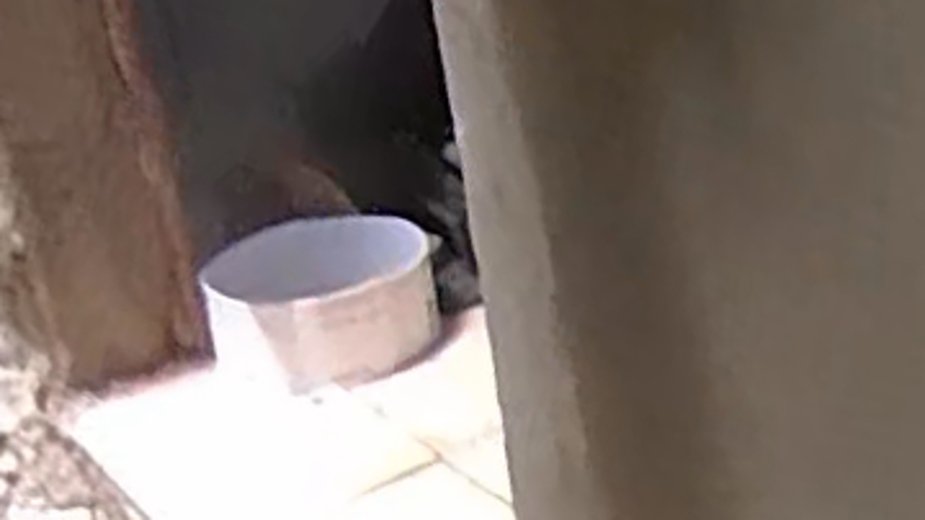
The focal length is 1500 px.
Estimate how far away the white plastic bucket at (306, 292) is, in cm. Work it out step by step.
Edges: (204, 291), (437, 292)
True size ≈ 18.8 cm
Size in pixels = √((437 - 204)² + (292 - 291)²) = 233 px
Distance = focal length · true size / size in pixels = 1500 · 18.8 / 233 = 121.0 cm
